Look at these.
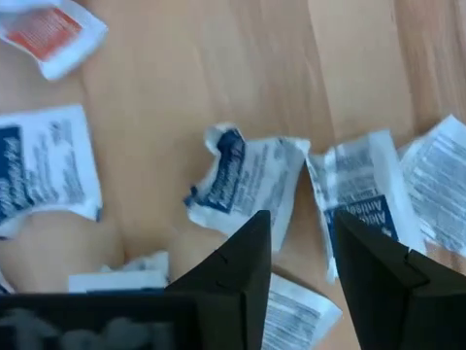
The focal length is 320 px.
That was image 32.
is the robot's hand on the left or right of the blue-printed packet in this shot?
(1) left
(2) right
2
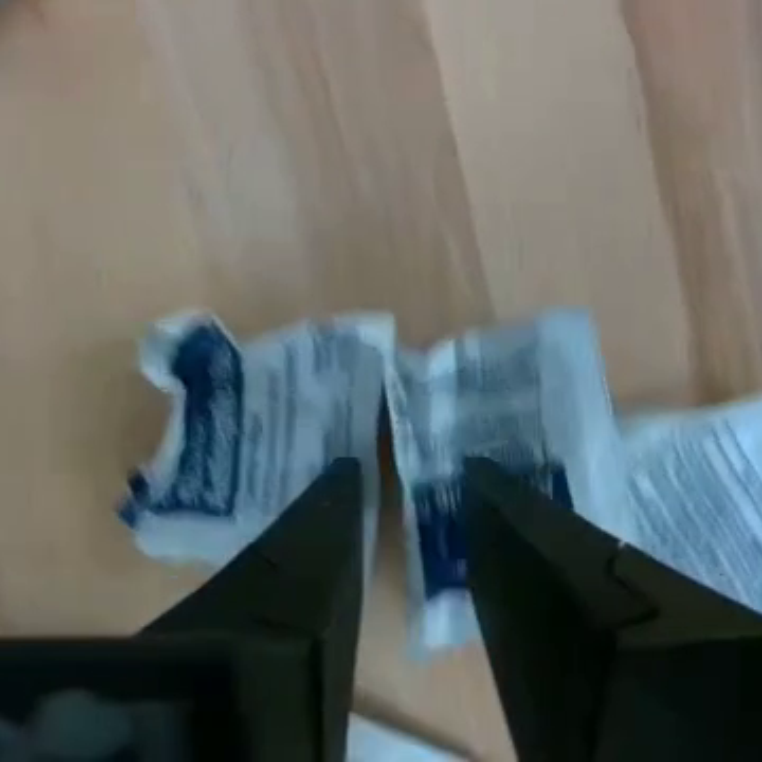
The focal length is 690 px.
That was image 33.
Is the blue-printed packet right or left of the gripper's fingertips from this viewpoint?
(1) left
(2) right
2
